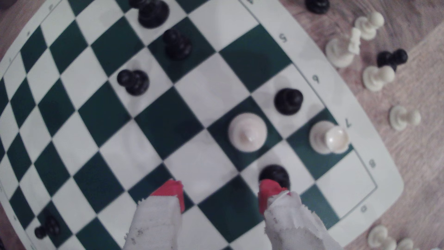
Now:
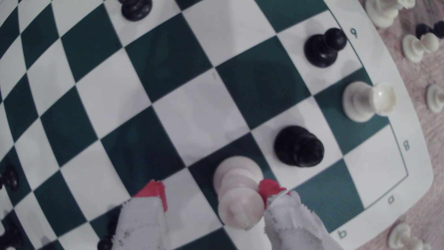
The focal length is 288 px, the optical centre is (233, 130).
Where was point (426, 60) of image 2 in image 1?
[388, 85]
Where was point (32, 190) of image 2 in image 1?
[74, 234]
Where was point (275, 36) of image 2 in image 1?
[250, 96]
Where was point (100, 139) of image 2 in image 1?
[127, 191]
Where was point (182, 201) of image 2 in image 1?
[196, 229]
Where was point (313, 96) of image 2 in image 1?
[285, 139]
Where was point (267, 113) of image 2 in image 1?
[250, 158]
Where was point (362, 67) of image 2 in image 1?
[325, 108]
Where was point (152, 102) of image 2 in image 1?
[163, 159]
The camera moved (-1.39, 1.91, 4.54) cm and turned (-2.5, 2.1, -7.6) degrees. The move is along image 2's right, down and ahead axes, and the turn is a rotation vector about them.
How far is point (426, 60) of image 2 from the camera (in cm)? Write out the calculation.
In image 1: (388, 85)
Lens distortion: too large to triangulate
Depth ≈ 13.9 cm
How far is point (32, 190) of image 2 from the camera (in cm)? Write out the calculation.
In image 1: (74, 234)
Lens distortion: too large to triangulate
Depth ≈ 14.1 cm
